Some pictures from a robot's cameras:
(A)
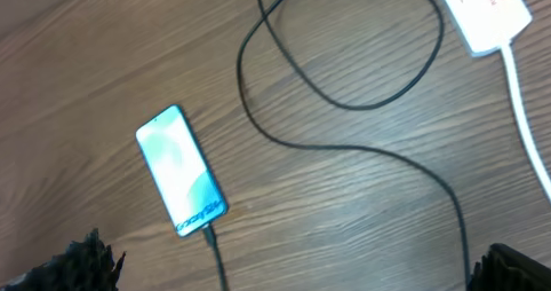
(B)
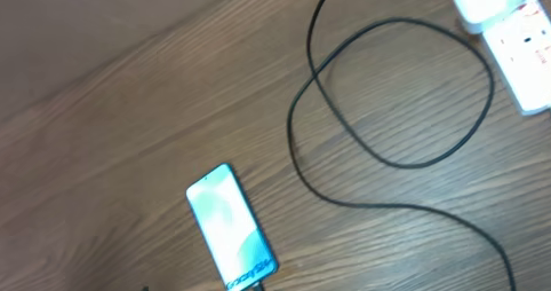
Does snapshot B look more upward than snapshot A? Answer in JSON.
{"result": "yes"}

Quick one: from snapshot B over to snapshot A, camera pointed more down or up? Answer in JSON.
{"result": "down"}

